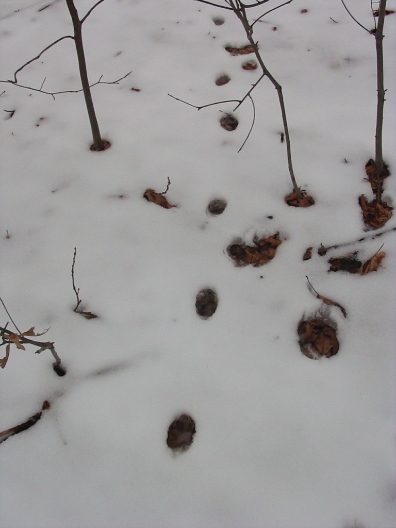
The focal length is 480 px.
Determine the length of the clump of leaves at (357, 263).
0.15 m.
What's the depth to the clump of leaves at (357, 263)?
1.35 m.
